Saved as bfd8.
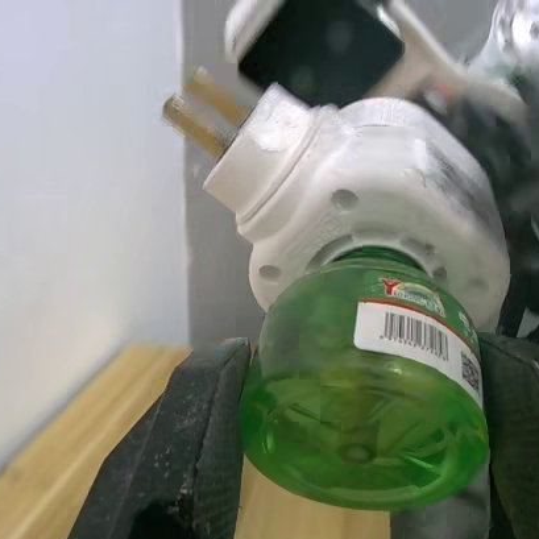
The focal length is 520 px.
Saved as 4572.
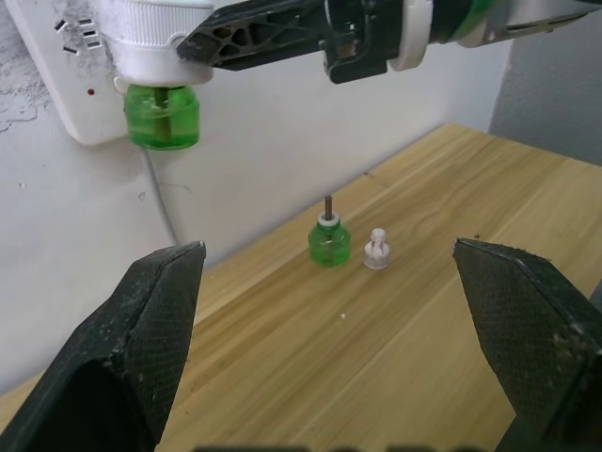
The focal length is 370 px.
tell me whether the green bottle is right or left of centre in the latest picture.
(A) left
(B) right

(A) left

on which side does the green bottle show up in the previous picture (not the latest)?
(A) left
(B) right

(B) right

